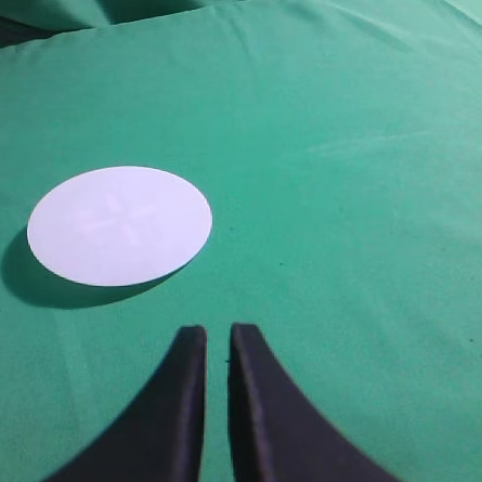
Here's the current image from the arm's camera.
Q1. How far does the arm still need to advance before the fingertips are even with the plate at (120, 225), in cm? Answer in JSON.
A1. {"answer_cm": 22.0}

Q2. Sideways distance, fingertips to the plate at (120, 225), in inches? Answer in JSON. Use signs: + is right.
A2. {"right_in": -2.4}

